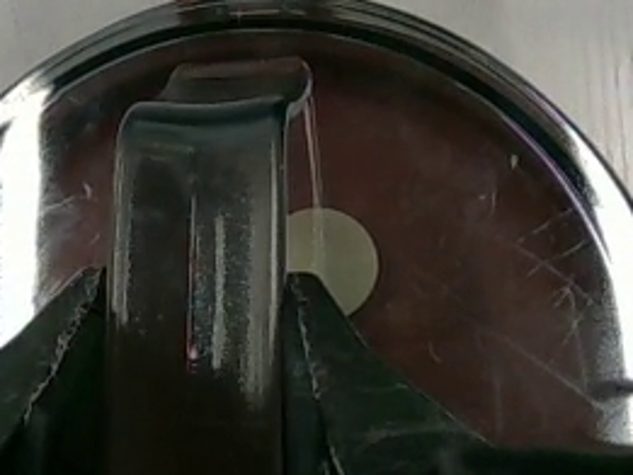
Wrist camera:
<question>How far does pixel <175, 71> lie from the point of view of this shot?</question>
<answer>~7 in</answer>
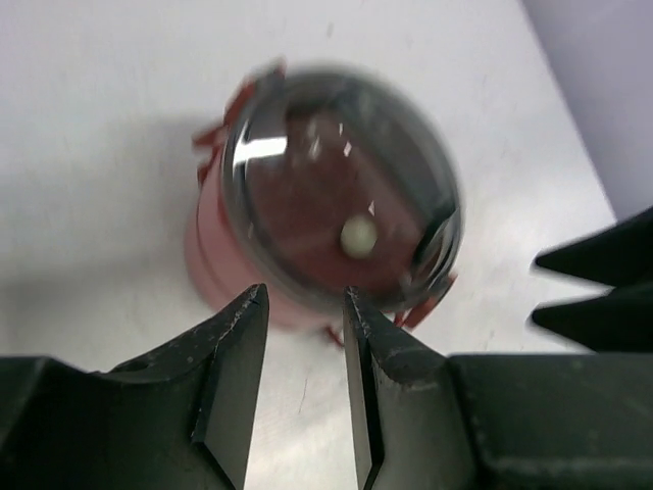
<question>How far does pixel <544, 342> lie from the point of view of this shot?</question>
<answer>~19 in</answer>
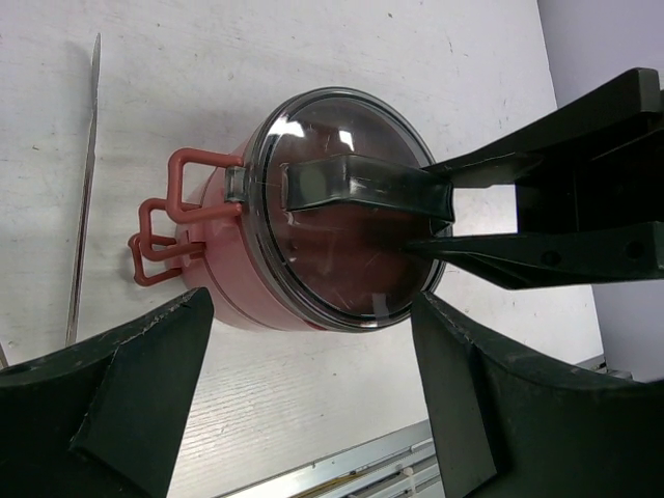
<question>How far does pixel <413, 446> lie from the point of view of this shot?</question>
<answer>~17 in</answer>
